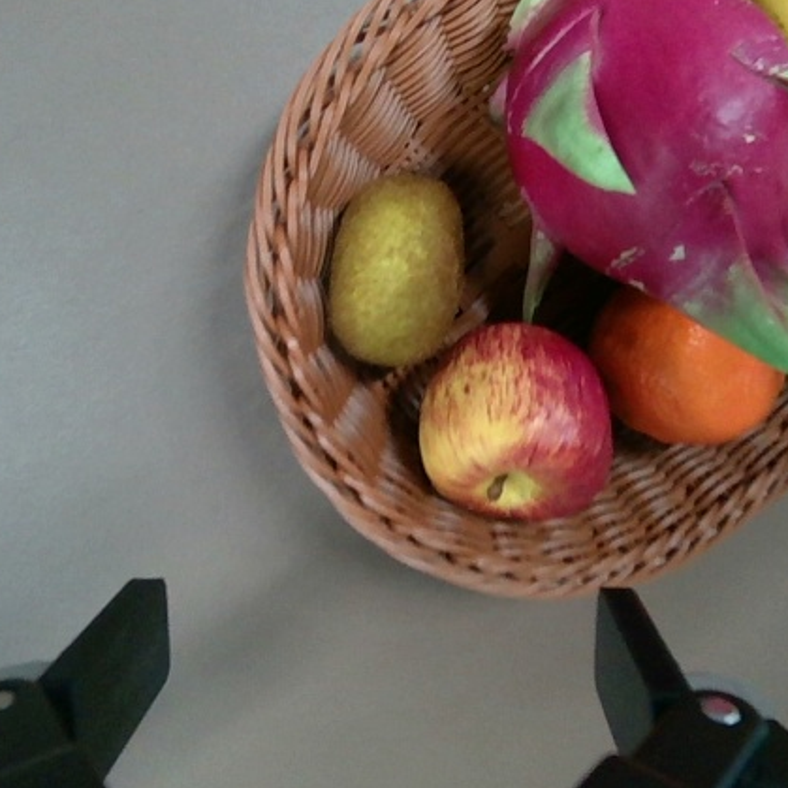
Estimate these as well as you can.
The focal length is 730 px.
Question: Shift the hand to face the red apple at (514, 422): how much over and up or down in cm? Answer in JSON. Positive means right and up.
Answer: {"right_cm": 3.9, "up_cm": 3.1}

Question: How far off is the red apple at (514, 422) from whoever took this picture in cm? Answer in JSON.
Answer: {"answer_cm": 24.7}

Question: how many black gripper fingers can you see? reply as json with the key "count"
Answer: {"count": 2}

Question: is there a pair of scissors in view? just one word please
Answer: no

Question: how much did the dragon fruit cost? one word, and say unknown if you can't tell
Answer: unknown

